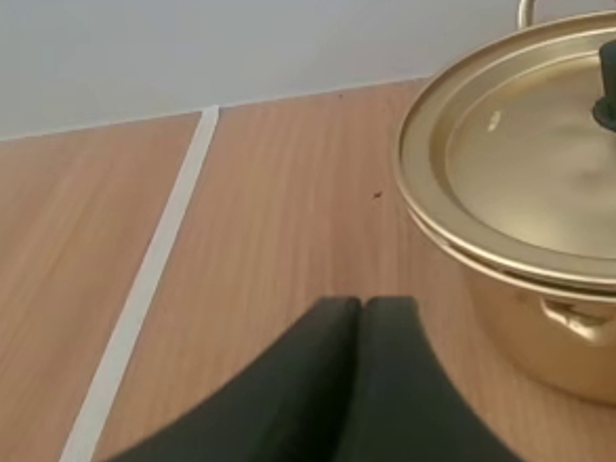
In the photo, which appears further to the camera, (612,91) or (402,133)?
(402,133)

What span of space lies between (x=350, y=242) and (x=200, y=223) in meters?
0.083

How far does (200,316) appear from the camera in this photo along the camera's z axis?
14.24 inches

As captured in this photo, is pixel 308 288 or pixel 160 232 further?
pixel 160 232

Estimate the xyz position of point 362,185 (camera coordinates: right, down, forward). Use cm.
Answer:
(2.8, -2.3, 41.1)

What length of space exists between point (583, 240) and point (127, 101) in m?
0.358

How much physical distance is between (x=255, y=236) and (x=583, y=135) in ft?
0.598

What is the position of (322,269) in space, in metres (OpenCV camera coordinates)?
(0.007, 0.017, 0.366)

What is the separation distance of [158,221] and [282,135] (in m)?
0.087

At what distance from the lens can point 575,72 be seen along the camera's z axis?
0.306 metres

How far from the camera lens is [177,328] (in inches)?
14.14

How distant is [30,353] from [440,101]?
0.200m

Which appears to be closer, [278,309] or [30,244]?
[278,309]

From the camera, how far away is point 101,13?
1.596 feet

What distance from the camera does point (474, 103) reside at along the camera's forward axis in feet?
1.015

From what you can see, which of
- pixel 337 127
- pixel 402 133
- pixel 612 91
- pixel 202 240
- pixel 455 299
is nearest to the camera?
pixel 612 91

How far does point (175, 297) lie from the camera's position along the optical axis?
377mm

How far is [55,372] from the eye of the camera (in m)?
0.356

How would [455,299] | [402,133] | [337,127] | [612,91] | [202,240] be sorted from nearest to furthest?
[612,91] → [402,133] → [455,299] → [202,240] → [337,127]

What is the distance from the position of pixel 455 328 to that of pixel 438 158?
7.2cm

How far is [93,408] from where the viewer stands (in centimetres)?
33.3

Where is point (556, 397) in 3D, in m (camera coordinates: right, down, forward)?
(0.085, 0.058, 0.277)

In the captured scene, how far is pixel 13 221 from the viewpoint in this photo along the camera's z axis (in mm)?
462
